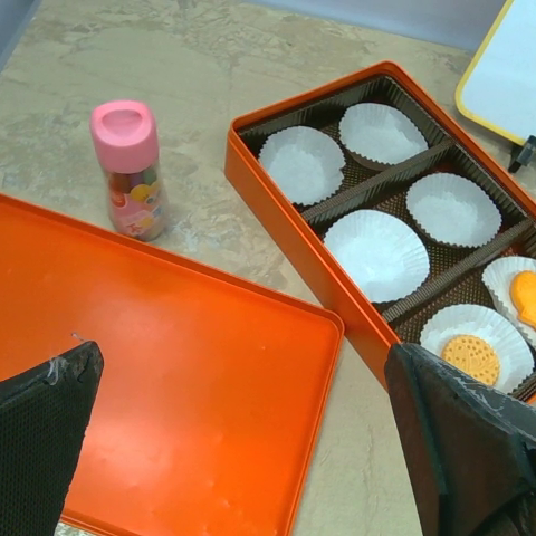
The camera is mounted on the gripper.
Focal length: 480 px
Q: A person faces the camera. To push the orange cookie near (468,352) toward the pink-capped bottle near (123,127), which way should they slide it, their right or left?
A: right
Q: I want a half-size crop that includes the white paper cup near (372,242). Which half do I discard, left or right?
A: left
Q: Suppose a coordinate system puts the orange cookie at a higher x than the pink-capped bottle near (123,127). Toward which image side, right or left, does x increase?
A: right
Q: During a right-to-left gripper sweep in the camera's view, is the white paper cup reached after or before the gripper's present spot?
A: before
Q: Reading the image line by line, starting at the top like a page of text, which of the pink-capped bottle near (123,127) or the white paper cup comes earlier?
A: the pink-capped bottle
